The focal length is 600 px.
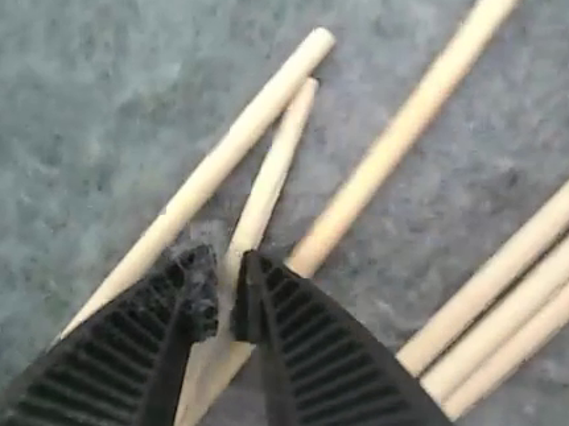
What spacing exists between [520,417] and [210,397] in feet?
0.234

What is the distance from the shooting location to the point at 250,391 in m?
0.146

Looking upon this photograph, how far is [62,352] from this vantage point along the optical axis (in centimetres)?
9.6

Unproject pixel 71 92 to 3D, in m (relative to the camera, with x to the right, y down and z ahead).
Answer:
(-0.051, -0.029, 0.140)

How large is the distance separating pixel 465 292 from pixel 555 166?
0.035 metres

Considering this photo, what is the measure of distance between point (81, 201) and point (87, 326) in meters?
0.047

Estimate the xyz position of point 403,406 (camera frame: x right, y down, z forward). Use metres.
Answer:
(0.017, 0.028, 0.091)

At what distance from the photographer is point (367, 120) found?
14.0 cm

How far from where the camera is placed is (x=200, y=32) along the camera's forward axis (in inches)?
5.45

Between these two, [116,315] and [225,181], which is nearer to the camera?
[116,315]

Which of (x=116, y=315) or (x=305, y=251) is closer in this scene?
(x=116, y=315)

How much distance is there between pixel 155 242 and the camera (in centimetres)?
13.9

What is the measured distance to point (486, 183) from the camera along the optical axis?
0.141m

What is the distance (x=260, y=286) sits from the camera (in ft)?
0.393

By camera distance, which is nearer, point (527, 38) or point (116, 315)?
point (116, 315)

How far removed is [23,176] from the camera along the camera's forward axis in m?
0.143
